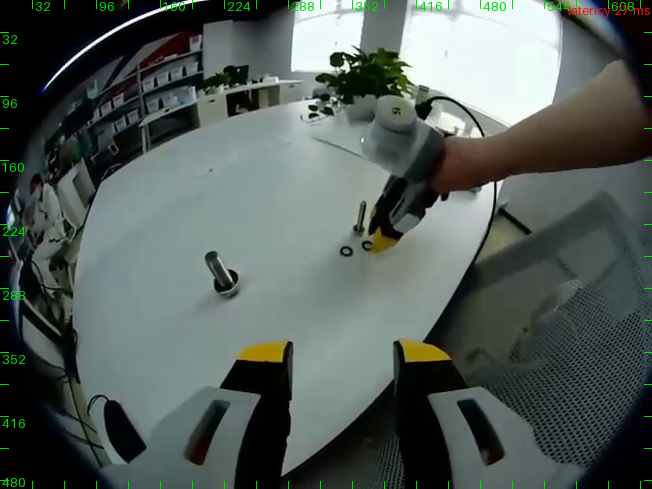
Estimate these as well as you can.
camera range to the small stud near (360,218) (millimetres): 321
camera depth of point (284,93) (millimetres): 2541
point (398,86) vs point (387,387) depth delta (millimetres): 559
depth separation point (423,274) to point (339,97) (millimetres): 429
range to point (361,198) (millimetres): 412
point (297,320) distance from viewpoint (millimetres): 242
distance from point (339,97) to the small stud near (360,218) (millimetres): 704
